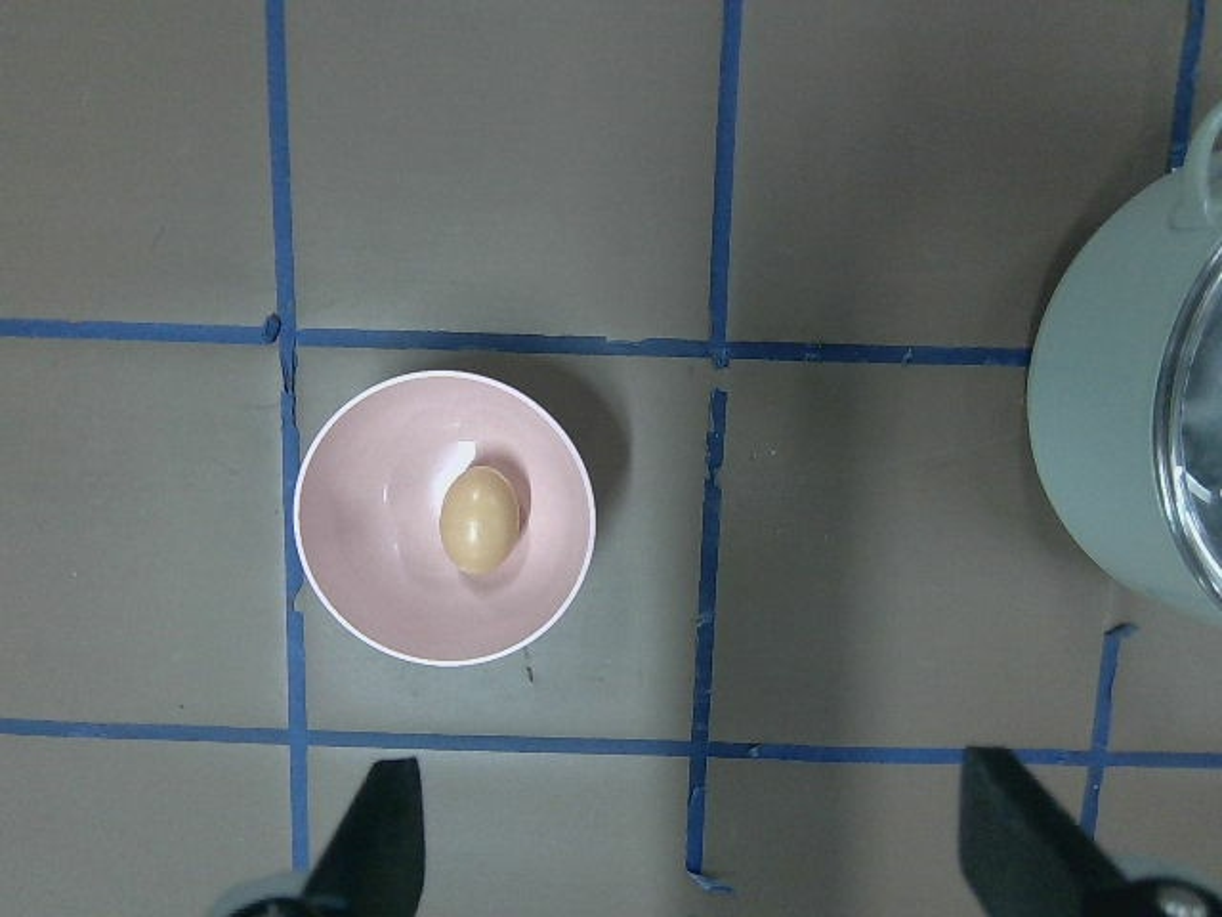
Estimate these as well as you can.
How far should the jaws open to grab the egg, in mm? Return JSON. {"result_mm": 42}
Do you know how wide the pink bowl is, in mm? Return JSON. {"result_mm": 152}
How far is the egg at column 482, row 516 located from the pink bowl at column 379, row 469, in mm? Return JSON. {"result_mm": 69}
